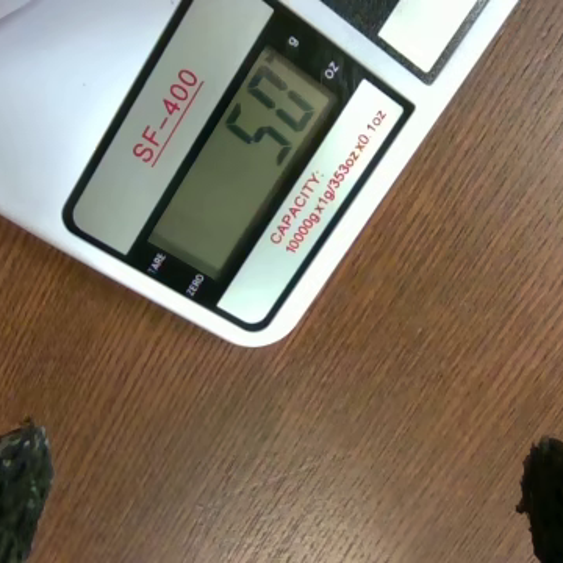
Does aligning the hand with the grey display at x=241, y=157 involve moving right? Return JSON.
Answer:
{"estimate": false}
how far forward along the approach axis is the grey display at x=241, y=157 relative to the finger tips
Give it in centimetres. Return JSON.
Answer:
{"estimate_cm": 4.8}
